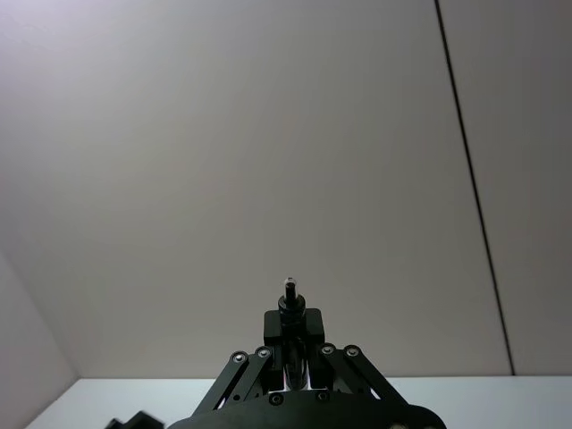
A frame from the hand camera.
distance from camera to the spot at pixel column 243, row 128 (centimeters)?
49.6 centimeters
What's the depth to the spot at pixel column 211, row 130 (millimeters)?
509 millimeters
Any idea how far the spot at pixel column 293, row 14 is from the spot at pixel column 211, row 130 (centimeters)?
18.9 centimeters
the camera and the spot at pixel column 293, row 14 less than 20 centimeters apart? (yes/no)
no
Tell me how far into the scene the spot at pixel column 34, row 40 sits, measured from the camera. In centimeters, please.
53.9 centimeters
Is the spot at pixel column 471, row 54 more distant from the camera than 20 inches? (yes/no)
no
